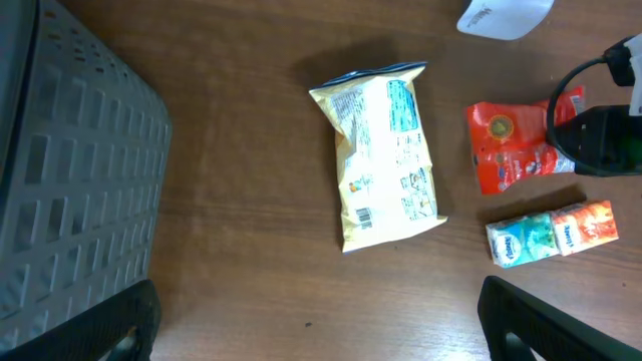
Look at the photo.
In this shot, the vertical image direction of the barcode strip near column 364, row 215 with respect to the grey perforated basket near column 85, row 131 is down.
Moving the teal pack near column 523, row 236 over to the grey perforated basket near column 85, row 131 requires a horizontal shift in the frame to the left.
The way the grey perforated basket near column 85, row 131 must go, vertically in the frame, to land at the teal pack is down.
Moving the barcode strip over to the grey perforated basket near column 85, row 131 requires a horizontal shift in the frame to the left.
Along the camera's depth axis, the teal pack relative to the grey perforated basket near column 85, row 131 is farther.
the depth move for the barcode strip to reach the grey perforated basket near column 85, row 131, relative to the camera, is closer
